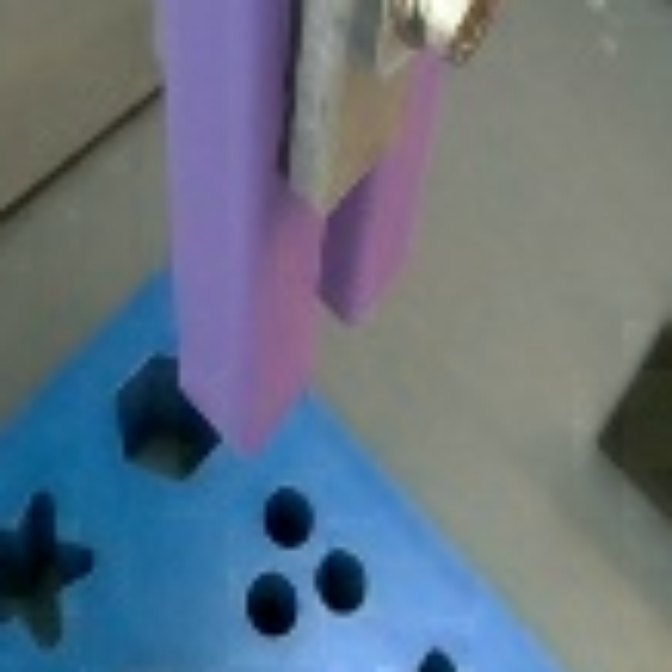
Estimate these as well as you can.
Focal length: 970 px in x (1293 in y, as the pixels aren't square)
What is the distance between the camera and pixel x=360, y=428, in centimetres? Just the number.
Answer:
44.4
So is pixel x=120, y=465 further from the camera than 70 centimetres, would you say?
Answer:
no
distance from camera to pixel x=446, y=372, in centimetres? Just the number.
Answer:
46.4
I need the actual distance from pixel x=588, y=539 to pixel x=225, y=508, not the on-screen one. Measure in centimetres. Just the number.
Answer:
17.0
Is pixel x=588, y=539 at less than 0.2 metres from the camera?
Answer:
no
